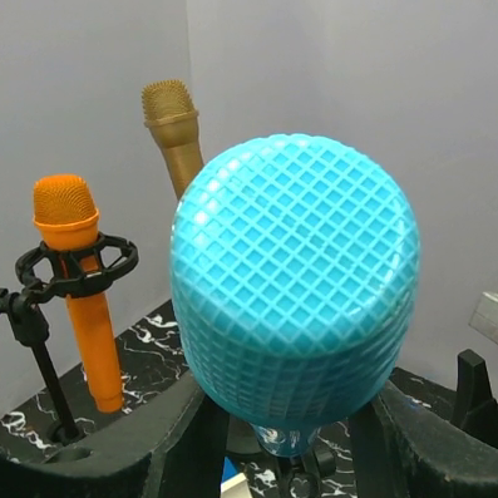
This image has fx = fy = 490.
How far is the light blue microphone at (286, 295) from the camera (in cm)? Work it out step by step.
True size ≈ 3.6 cm
Endpoints: (172, 295), (415, 295)
Size in the image = 415 - 172 = 243 px
Depth = focal length × true size / size in the image = 490 × 3.6 / 243 = 7.3 cm
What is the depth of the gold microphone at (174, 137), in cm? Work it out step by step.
True size ≈ 4.0 cm
Endpoints: (157, 145), (197, 127)
Size in the image = √((197 - 157)² + (145 - 127)²) = 44 px
Depth = focal length × true size / size in the image = 490 × 4.0 / 44 = 44.5 cm
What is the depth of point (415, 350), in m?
0.73
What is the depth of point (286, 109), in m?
0.66
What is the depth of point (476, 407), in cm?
34.8
